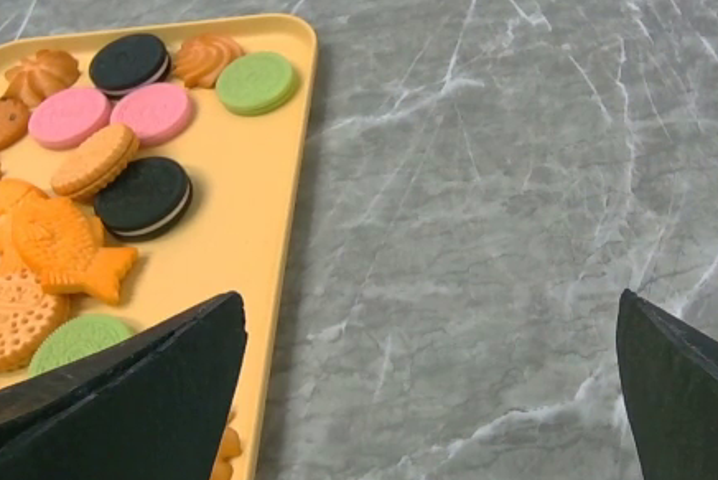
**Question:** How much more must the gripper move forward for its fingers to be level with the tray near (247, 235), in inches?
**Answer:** 4.4

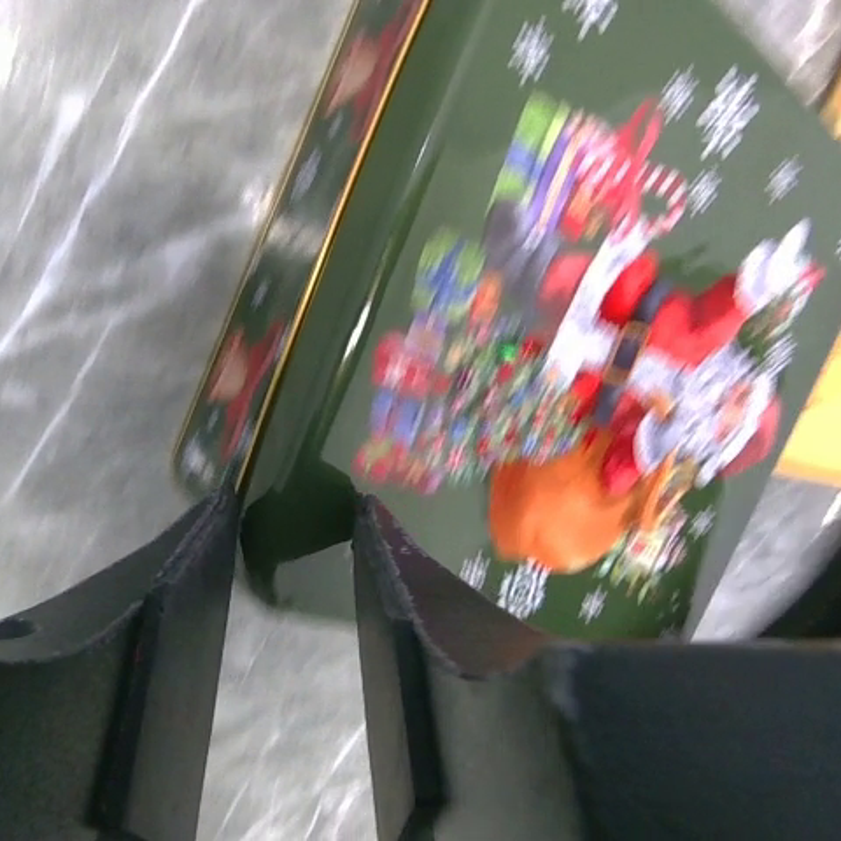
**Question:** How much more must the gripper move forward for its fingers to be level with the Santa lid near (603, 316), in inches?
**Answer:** 1.8

